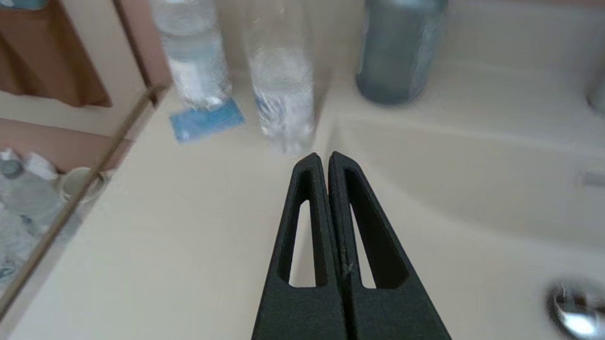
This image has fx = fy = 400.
Query: For the surface at 191,120 and the surface at 223,213, how much farther from the camera is the first?
Result: 8.9 centimeters.
Query: Need to know the nearer one: the surface at 250,64 or the surface at 312,8.
Result: The surface at 250,64.
Query: What depth does the camera see the surface at 467,275 at?
Result: 44.7 centimeters.
